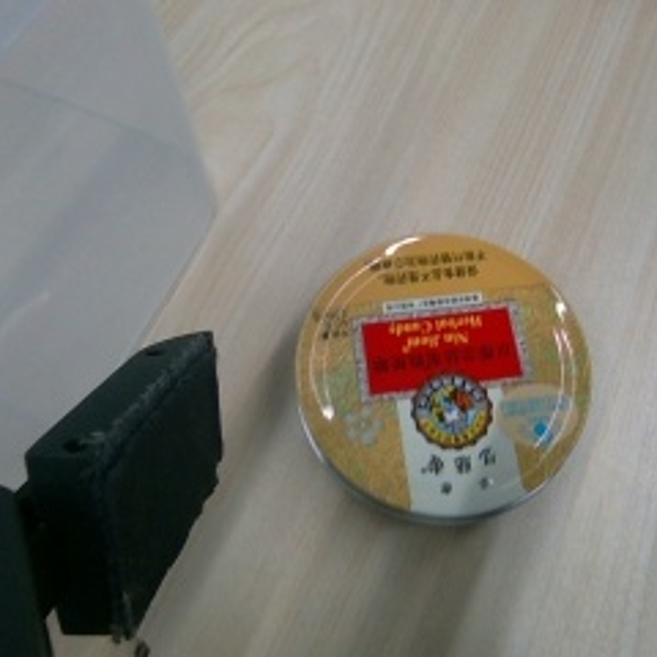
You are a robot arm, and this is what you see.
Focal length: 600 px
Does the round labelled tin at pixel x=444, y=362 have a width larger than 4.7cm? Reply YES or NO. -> YES.
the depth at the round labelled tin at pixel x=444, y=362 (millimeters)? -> 140mm.
